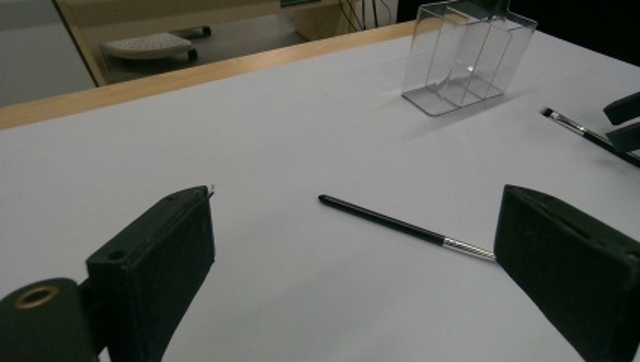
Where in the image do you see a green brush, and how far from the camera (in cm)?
I don't see any green brush in this image.

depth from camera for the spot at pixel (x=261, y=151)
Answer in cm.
31.6 cm

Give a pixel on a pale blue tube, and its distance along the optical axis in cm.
I don't see a pale blue tube.

